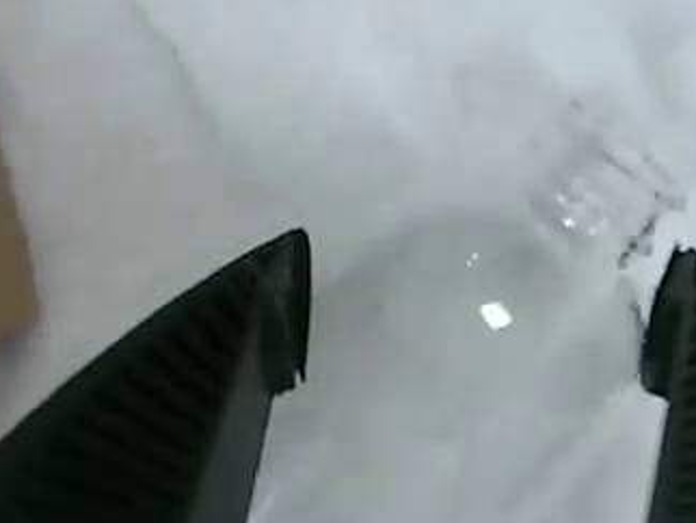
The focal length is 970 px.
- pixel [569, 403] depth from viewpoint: 7 inches
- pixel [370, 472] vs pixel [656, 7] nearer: Pixel [656, 7]
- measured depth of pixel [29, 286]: 7 inches
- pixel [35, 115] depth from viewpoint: 7 inches
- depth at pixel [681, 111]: 7 inches
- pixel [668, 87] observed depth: 7 inches
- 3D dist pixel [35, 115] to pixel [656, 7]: 5 inches
